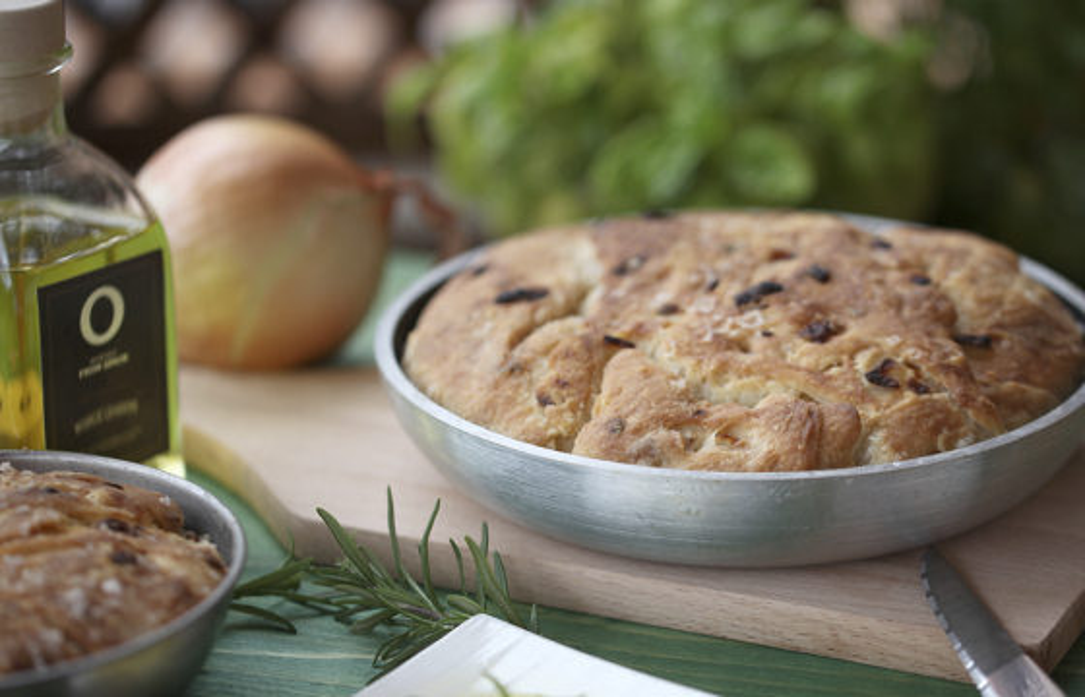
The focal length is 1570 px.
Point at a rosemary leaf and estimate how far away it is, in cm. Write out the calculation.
Position in the image: (427, 558)
Endpoints: (431, 601), (438, 500)
Apparent size = sqrt((438 - 431)^2 + (601 - 500)^2) = 101 px
True size: about 3.0 cm
Depth = focal length * true size / apparent size = 1570 * 3.0 / 101 = 46.6 cm
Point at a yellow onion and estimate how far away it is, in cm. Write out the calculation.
Position in the image: (266, 241)
Endpoints: (227, 117), (305, 361)
Apparent size = sqrt((305 - 227)^2 + (361 - 117)^2) = 256 px
True size: about 10.3 cm
Depth = focal length * true size / apparent size = 1570 * 10.3 / 256 = 63.2 cm
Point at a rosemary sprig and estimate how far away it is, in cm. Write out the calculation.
Position in the image: (390, 593)
Endpoints: (235, 589), (537, 612)
Apparent size = sqrt((537 - 235)^2 + (612 - 589)^2) = 303 px
True size: about 8.9 cm
Depth = focal length * true size / apparent size = 1570 * 8.9 / 303 = 46.1 cm
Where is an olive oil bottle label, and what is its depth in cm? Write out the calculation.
Position in the image: (107, 361)
Endpoints: (103, 454), (109, 266)
Apparent size = sqrt((109 - 103)^2 + (454 - 266)^2) = 188 px
True size: about 5.9 cm
Depth = focal length * true size / apparent size = 1570 * 5.9 / 188 = 49.3 cm
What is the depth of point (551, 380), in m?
0.49
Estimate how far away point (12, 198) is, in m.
0.47
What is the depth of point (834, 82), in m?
0.72
